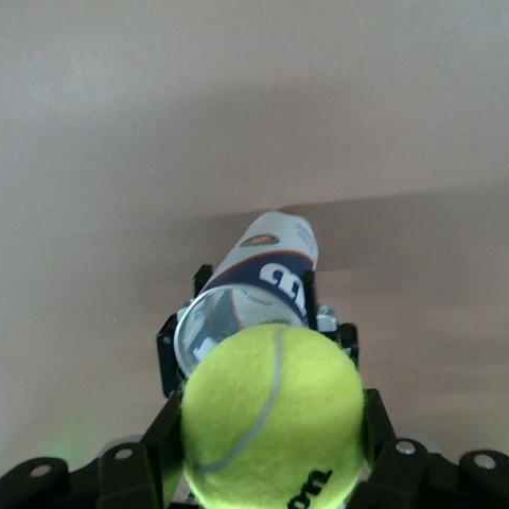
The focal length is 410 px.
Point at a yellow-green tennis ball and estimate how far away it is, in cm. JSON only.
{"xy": [273, 402], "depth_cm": 12.5}
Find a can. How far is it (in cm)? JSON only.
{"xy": [253, 288], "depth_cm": 22.8}
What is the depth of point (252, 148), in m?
0.40
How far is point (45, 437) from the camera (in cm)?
66.5
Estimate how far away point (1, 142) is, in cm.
43.4
